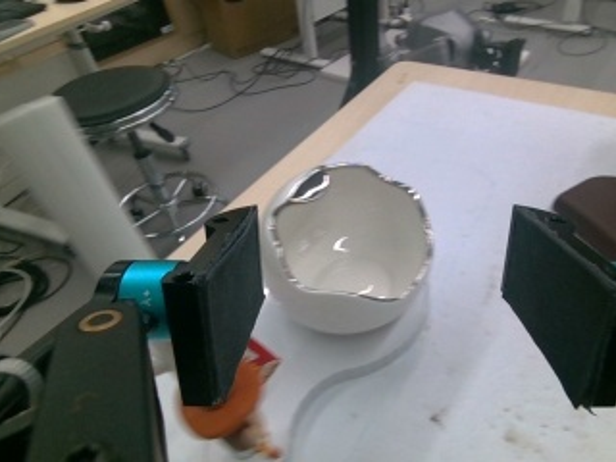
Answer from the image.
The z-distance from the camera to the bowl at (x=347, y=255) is 14.5 inches.
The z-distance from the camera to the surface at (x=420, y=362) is 12.5 inches.
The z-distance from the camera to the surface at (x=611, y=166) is 18.0 inches.
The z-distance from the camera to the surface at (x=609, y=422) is 10.5 inches.
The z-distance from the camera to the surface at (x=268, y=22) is 97.1 inches.
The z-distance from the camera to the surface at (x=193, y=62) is 98.0 inches.
